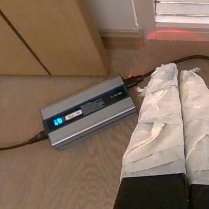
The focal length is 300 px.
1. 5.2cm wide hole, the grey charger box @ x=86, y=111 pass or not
Nope.
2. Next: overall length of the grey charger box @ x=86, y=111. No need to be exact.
Probably 23cm.
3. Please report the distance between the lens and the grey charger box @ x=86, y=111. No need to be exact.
Looks like 75cm.
